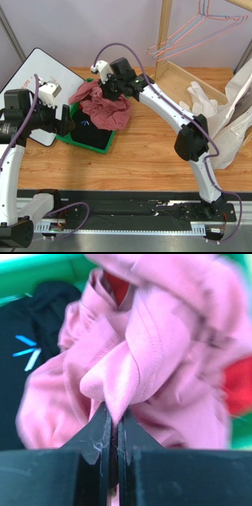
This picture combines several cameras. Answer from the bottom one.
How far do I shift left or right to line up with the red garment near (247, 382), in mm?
126 right

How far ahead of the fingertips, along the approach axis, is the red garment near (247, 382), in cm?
6.9

